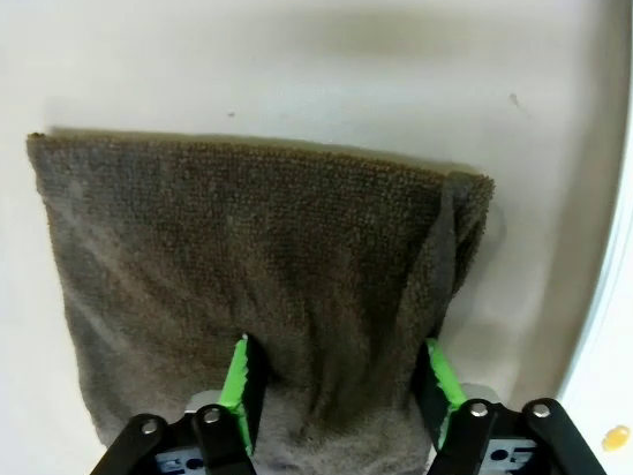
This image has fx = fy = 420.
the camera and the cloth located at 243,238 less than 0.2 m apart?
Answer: yes
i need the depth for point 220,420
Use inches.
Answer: 3.8 in
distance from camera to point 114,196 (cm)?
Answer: 13.2 cm
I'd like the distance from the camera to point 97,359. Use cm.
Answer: 16.2 cm
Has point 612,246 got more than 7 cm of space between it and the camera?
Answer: yes
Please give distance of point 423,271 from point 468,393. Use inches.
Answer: 1.6 in
